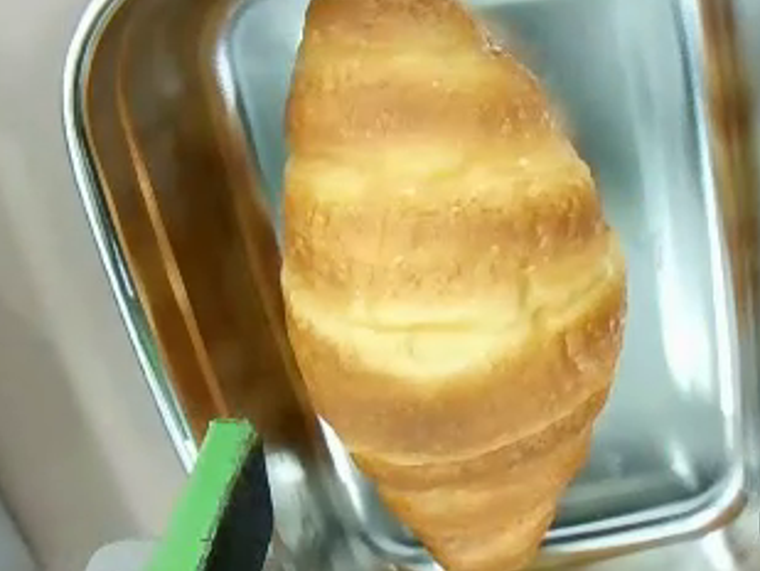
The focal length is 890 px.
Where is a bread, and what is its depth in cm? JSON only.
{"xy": [453, 269], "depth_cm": 15.0}
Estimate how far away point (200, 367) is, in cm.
16.0
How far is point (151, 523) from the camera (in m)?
0.226
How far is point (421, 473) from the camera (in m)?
0.167
